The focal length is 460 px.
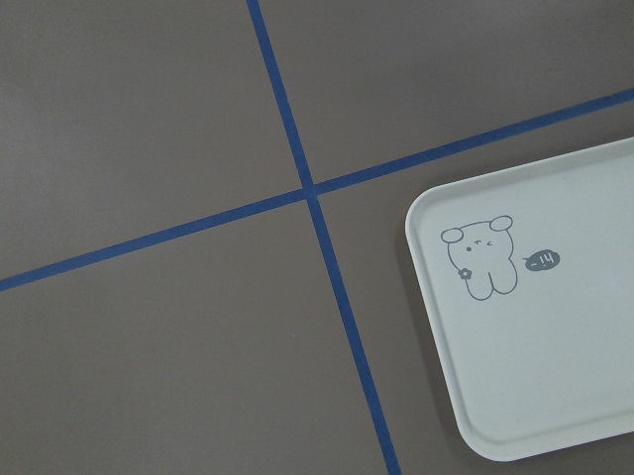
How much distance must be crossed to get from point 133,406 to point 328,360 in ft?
0.55

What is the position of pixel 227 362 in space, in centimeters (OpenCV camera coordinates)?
(-7.5, 10.3, 38.5)

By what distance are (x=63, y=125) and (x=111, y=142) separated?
48 mm

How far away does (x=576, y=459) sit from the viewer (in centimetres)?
36.2

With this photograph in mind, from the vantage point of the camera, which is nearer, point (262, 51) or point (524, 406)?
point (524, 406)

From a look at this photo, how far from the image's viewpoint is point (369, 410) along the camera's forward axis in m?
0.38

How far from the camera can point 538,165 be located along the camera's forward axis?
380mm

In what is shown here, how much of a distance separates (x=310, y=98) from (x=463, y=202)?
0.16 m

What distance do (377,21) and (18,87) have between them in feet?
1.09

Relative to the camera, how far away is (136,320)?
39.3cm

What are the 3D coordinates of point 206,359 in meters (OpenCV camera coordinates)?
(-0.093, 0.100, 0.386)

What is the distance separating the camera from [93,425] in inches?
15.17

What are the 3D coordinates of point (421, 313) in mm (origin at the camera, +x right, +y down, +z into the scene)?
(86, 60, 380)

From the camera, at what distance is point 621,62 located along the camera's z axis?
0.39 meters

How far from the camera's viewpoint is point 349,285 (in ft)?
1.27

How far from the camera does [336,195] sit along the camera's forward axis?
394 millimetres

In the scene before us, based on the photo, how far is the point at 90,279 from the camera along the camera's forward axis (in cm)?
39.8

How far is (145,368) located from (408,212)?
256 mm

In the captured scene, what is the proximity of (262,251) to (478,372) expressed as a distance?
203mm

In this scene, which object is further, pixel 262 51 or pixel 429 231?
pixel 262 51
